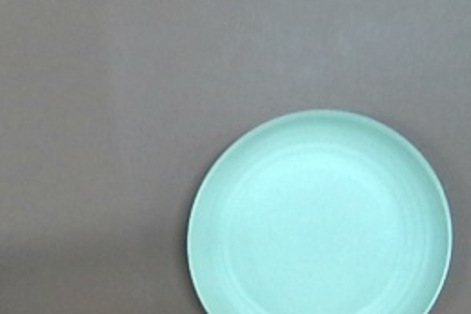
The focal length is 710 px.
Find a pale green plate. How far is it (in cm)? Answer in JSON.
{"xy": [320, 218], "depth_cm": 61.0}
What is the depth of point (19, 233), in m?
0.634
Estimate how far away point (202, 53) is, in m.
0.596
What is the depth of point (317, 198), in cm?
60.8
